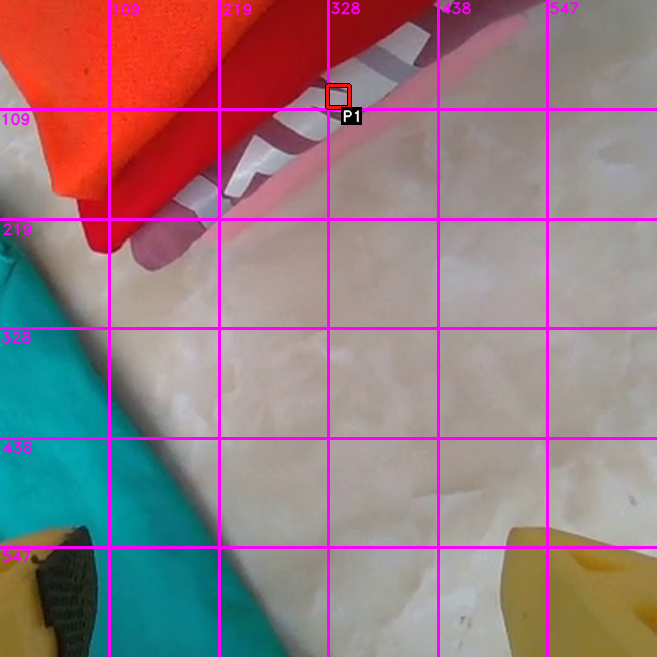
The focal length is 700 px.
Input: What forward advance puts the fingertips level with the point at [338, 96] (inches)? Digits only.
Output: 6.0
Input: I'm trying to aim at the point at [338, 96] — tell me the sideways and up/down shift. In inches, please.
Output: right: 0.5, up: 1.4
